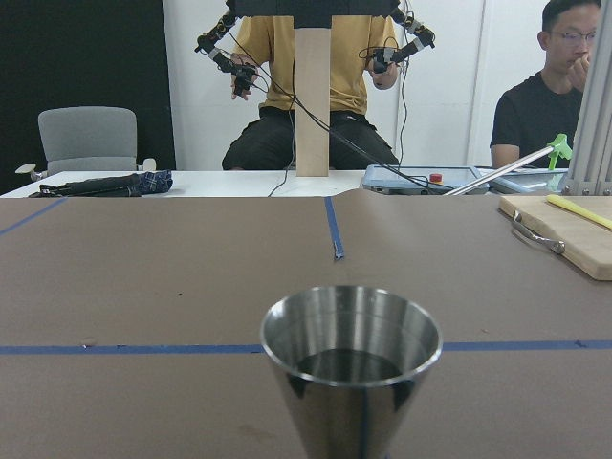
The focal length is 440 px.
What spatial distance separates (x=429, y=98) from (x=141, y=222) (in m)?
2.227

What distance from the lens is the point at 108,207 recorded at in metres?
0.632

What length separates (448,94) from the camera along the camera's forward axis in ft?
8.097

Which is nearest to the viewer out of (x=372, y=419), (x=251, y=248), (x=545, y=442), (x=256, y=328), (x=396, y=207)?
(x=372, y=419)

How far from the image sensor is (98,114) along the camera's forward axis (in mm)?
2138

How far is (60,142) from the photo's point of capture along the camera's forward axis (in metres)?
2.124

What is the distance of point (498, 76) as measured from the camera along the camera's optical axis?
2.438m

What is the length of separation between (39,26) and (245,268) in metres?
2.260

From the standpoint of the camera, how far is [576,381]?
276 mm

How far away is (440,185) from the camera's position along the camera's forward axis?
1039mm

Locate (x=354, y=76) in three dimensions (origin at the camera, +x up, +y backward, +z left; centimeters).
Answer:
(57.8, -164.8, -17.6)

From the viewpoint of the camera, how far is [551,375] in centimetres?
28.1

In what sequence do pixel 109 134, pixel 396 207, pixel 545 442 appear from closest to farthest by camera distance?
pixel 545 442
pixel 396 207
pixel 109 134

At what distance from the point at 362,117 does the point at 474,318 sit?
1.462 meters

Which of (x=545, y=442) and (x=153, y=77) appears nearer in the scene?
(x=545, y=442)

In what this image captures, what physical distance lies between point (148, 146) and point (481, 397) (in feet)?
7.551

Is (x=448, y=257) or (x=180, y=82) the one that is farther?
(x=180, y=82)

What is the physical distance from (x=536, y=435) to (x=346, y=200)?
45.5 centimetres

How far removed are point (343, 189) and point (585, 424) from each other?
92.1 cm

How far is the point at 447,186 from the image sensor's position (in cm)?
103.2

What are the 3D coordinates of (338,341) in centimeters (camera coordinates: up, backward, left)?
(-3.5, -14.0, -1.0)

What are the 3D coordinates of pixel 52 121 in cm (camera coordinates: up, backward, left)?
(51.8, -208.7, 119.8)

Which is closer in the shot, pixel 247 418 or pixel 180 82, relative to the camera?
pixel 247 418
